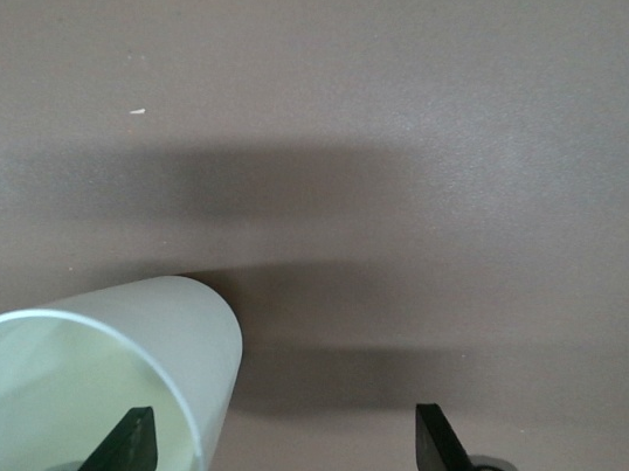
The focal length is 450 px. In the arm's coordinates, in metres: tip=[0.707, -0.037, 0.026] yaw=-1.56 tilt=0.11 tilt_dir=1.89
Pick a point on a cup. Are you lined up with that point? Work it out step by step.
Cup: pixel (37, 382)
Going straight down, the gripper lands at: (295, 381)
Error right in the picture ≈ -0.081 m
Error up in the picture ≈ 0.017 m
Picture right, in the arm's axes = (cos(yaw), sin(yaw)) = (cos(-1.56), sin(-1.56)) = (0.011, -1.000)
Picture up, in the arm's axes = (-sin(yaw), cos(yaw)) = (1.000, 0.011)
Move = error right × picture right + error up × picture up = -0.081 × (0.011, -1.000) + 0.017 × (1.000, 0.011) = (0.016, 0.081) m
Target = tip + move = (0.707, -0.037) + (0.016, 0.081) = (0.723, 0.044) m
Length of the move = √(0.016² + 0.081²) = 0.083 m
Lined up (within 0.02 m)? 0.083 ≥ 0.02, so no
